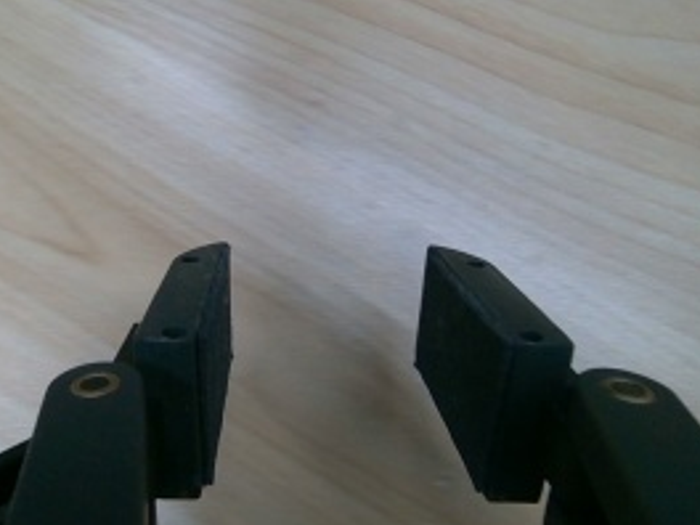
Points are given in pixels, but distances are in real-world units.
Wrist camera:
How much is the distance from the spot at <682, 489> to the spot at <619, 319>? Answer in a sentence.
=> My estimate is 0.076 meters.
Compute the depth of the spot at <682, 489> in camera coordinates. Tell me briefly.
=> Depth: 0.056 meters.
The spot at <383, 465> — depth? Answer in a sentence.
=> That's 0.113 meters.
